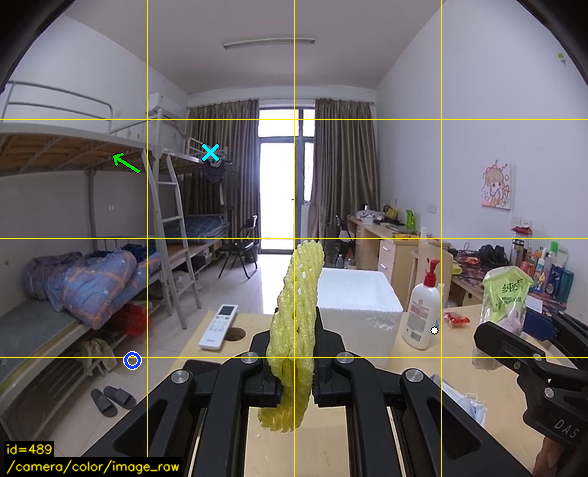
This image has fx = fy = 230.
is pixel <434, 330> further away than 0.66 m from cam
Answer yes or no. No
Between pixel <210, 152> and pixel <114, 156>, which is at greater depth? pixel <210, 152>
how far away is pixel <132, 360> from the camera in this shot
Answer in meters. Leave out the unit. 1.14
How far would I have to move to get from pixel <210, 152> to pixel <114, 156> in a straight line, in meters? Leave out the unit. 1.42
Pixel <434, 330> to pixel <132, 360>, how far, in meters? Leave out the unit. 1.71
